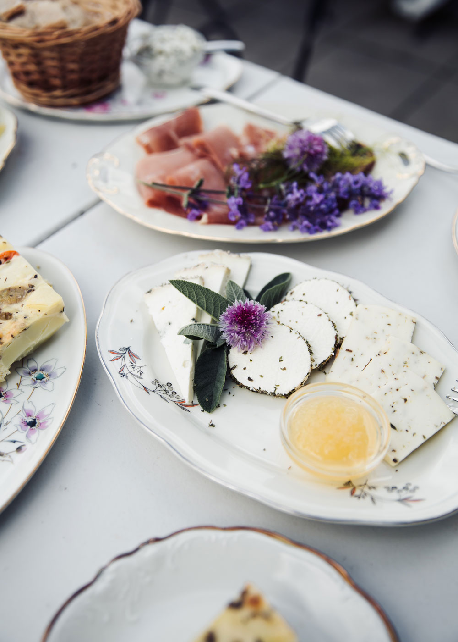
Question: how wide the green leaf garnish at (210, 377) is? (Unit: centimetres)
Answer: ~2.1 cm

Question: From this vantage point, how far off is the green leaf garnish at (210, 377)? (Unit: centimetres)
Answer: ~42.3 cm

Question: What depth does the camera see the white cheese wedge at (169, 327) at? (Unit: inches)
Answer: ~17.8 in

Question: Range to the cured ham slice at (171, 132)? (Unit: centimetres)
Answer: ~61.8 cm

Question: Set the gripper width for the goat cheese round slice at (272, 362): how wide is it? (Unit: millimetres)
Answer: ~56 mm

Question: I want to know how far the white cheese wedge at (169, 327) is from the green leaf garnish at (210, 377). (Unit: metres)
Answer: ~0.055 m

